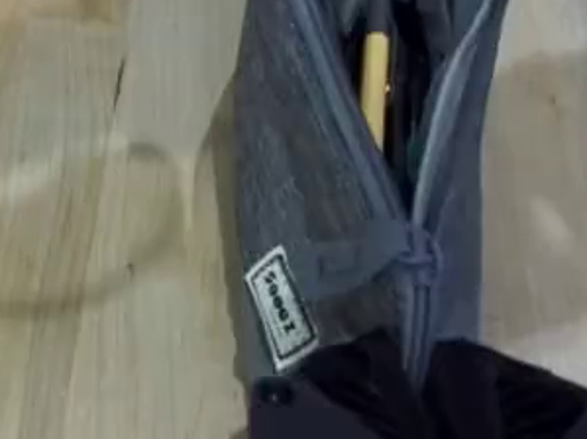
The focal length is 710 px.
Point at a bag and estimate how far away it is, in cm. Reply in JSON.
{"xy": [356, 212], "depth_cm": 20.2}
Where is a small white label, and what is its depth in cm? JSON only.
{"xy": [269, 279], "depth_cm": 22.8}
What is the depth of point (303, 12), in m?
0.213
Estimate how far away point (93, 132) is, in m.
0.305
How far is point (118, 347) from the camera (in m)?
0.264
